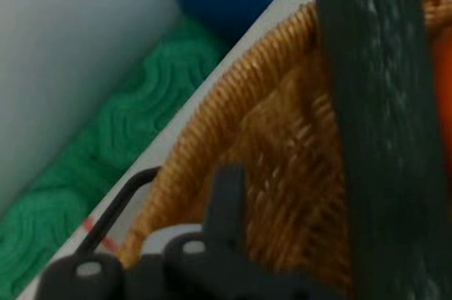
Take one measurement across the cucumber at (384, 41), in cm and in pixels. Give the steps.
True size ≈ 3.5 cm
Edge pixels: (322, 50), (425, 36)
Size in pixels = √((425 − 322)² + (50 − 36)²) = 104 px
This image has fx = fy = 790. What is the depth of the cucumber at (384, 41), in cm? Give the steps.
Distance from the camera = focal length × true size ÷ size in pixels = 790 × 3.5 ÷ 104 = 26.6 cm
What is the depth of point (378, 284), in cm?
26.0
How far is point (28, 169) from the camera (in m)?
0.605
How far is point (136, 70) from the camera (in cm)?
62.4
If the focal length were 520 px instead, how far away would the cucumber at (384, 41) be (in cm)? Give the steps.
Distance from the camera = focal length × true size ÷ size in pixels = 520 × 3.5 ÷ 104 = 17.5 cm
